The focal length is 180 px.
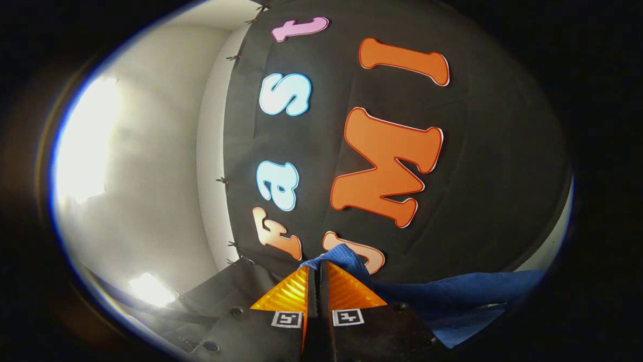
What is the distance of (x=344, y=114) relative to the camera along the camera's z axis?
49.5 cm

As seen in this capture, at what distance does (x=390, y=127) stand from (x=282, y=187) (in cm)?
47.9

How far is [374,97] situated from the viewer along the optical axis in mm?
443

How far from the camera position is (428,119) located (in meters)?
0.40

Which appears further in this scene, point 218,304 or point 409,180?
point 218,304

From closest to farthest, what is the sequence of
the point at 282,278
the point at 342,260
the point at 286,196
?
1. the point at 342,260
2. the point at 286,196
3. the point at 282,278

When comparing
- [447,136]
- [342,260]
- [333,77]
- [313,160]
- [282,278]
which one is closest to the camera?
[342,260]

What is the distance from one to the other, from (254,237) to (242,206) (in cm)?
23.6

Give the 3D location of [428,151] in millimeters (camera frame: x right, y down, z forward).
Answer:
(315, -101, 432)

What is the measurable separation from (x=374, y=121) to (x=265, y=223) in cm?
73.0

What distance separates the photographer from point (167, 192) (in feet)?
2.90

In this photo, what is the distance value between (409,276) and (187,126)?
1794 millimetres

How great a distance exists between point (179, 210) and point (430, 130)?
158.7 cm

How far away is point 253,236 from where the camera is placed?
93.3 centimetres

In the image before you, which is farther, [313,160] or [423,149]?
[313,160]

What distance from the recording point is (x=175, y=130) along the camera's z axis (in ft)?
2.89

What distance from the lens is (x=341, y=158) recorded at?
54.9 cm

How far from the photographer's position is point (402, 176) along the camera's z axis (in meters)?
0.49

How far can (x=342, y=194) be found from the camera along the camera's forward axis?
585 mm

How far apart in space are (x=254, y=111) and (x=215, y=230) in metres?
1.10

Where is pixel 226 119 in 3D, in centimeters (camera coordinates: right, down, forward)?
(-49.5, -37.5, 76.4)

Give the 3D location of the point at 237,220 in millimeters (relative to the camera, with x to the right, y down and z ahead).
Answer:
(-526, 280, 968)

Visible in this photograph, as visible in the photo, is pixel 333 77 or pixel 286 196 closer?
pixel 333 77
